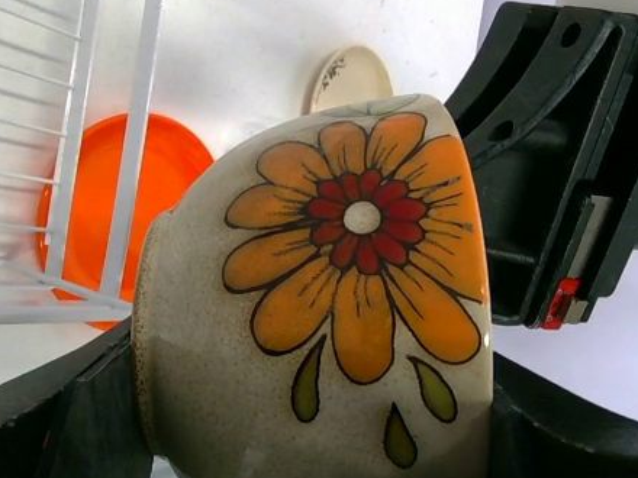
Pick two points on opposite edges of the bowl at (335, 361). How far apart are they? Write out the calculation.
True span ≈ 6.3 cm
Opposite edges: (133, 359), (489, 339)
Span in pixels = √((489 − 133)² + (359 − 339)²) = 357 px
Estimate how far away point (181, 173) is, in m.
0.417
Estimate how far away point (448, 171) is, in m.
0.097
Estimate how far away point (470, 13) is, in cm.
78.5
